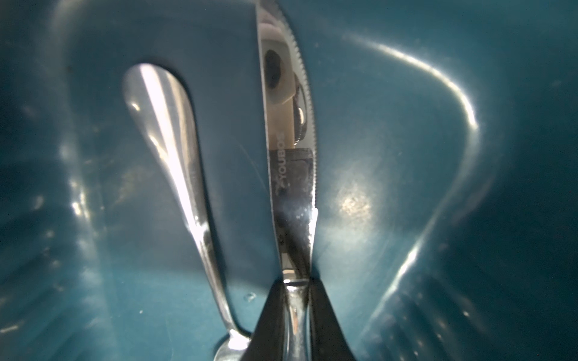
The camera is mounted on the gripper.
1. To hold on to the spoon @ (175, 162) with a single half-width crop, which side should I cut away, left or right?
Right.
2. From the camera's view, which way should the knife @ (290, 174) be slid if it is meant to get closer to the spoon @ (175, 162) sideways: right or left?
Left.
